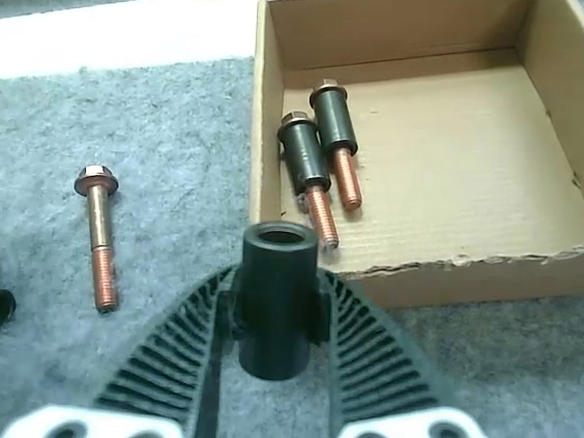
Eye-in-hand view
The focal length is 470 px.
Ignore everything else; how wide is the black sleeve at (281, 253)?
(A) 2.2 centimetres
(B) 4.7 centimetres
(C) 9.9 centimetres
A
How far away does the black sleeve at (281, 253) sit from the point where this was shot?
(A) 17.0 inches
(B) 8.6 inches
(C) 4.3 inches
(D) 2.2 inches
C
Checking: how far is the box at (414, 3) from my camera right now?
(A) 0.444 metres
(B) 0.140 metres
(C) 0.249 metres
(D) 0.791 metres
C
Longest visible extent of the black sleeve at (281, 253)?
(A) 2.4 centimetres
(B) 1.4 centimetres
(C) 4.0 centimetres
C
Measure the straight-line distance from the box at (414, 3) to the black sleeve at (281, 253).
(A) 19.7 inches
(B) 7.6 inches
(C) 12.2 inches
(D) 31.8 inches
B
